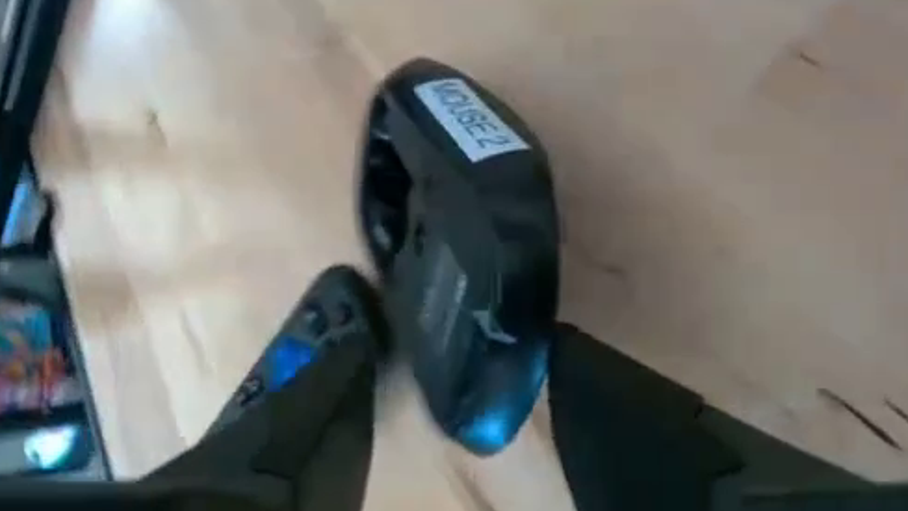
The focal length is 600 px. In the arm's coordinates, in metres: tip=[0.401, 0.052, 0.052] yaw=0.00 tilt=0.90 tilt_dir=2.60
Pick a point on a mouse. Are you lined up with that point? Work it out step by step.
Mouse: at (461, 270)
Where the gripper would land if lowered straight down: (482, 351)
Offset right in the picture ≈ -0.007 m
Offset up in the picture ≈ 0.015 m
Picture right, in the arm's axes = (cos(yaw), sin(yaw)) = (cos(0.00), sin(0.00)) = (1.000, 0.000)
Picture up, in the arm's axes = (-sin(yaw), cos(yaw)) = (0.000, 1.000)
Move = offset right × picture right + offset up × picture up = -0.007 × (1.000, 0.000) + 0.015 × (0.000, 1.000) = (-0.007, 0.015) m
Target = tip + move = (0.401, 0.052) + (-0.007, 0.015) = (0.394, 0.067) m
Distance to move = √((-0.007)² + 0.015²) = 0.017 m
Lined up (within 0.02 m)? 0.017 < 0.02, so yes
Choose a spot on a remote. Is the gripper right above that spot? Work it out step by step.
Remote: at (294, 348)
Where the gripper would land if lowered straight down: (482, 351)
Offset right in the picture ≈ -0.109 m
Offset up in the picture ≈ -0.010 m
Picture right, in the arm's axes = (cos(yaw), sin(yaw)) = (cos(0.00), sin(0.00)) = (1.000, 0.000)
Picture up, in the arm's axes = (-sin(yaw), cos(yaw)) = (0.000, 1.000)
Move = offset right × picture right + offset up × picture up = -0.109 × (1.000, 0.000) + (-0.010) × (0.000, 1.000) = (-0.109, -0.010) m
Target = tip + move = (0.401, 0.052) + (-0.109, -0.010) = (0.292, 0.042) m
Distance to move = √((-0.109)² + (-0.010)²) = 0.109 m
Lined up (within 0.02 m)? 0.109 ≥ 0.02, so no
